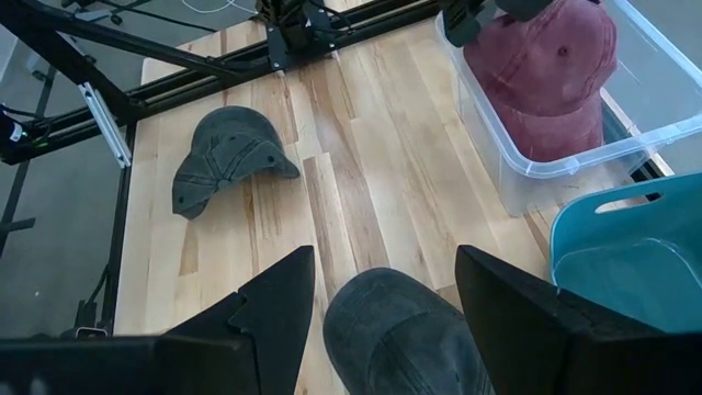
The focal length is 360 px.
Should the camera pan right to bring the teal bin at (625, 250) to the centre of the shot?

Yes

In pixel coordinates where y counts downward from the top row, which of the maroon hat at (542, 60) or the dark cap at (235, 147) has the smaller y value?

The maroon hat

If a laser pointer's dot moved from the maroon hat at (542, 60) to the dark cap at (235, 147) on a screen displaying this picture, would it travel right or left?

Left

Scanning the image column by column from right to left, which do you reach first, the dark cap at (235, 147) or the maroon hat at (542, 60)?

The maroon hat

